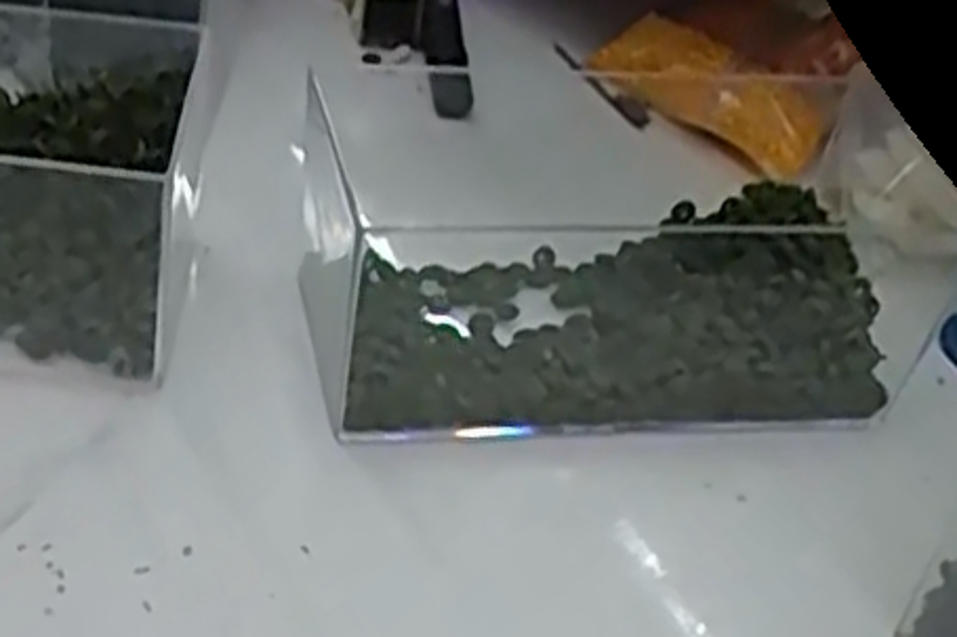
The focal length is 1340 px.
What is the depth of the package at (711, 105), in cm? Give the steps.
Edges: (589, 54), (823, 144)
Physical size: about 9.7 cm
Size in the image = sqrt((823 - 589)^2 + (144 - 54)^2) = 251 px
Depth = focal length * physical size / size in the image = 1340 * 9.7 / 251 = 51.8 cm
